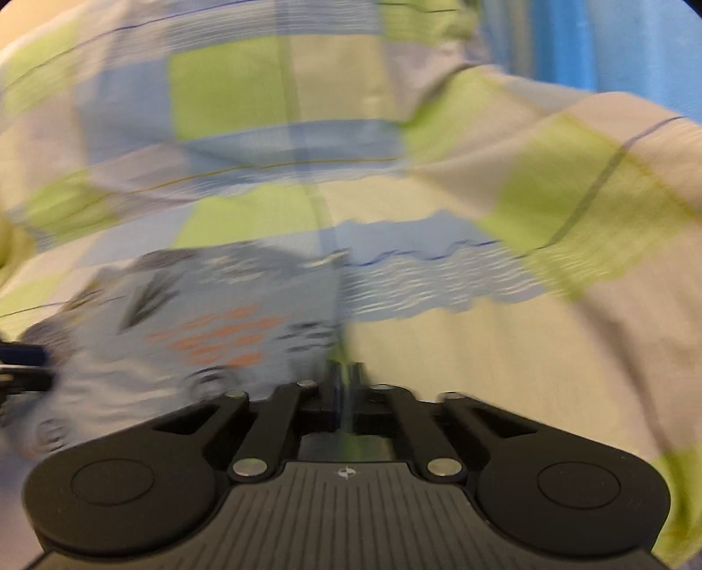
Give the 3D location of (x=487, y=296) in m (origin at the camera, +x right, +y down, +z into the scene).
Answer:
(0.096, -0.002, 0.216)

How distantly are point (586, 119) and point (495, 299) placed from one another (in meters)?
0.173

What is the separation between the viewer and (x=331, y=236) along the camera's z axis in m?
0.306

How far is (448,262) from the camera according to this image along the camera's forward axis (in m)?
0.251

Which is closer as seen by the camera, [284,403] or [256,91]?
[284,403]

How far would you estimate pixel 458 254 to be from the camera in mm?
260

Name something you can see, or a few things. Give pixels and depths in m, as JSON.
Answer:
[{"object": "garment", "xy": [197, 324], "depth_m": 0.197}]

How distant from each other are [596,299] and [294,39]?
47.3cm

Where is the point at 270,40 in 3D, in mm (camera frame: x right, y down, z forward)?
(-110, -360, 342)

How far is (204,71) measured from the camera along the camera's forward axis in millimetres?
340

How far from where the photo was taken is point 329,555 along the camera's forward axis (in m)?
0.035

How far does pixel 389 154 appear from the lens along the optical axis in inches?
18.32

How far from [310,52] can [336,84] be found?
6.4 cm

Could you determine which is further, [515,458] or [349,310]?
[349,310]

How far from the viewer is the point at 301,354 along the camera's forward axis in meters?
0.176

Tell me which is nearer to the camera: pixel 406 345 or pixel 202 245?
pixel 406 345

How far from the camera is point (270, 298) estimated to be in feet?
0.704

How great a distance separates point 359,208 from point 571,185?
220mm
